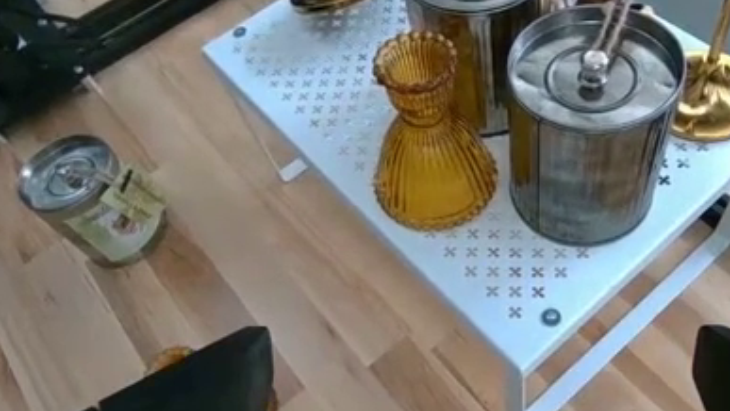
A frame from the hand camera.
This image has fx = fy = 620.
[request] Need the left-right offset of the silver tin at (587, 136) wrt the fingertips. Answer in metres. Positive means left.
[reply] -0.050
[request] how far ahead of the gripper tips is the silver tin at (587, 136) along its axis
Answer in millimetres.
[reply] 151
